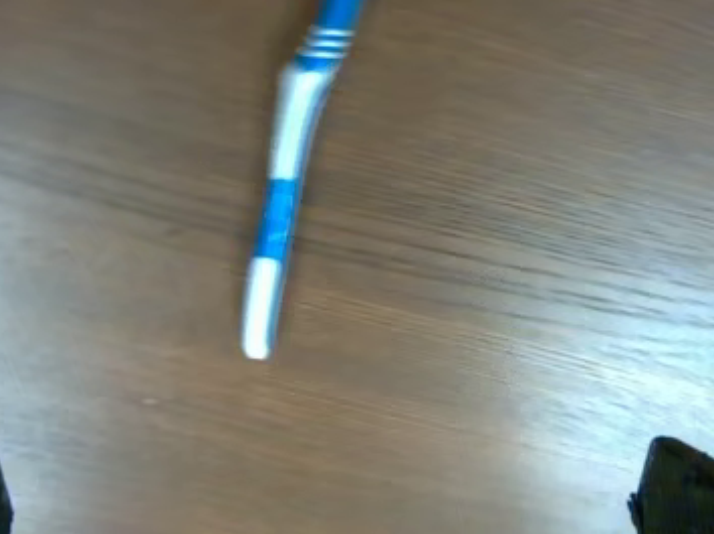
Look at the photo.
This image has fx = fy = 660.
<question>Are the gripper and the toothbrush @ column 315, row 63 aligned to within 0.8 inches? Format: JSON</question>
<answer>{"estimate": false}</answer>
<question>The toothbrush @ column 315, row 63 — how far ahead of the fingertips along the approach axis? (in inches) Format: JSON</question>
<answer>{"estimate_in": 5.2}</answer>
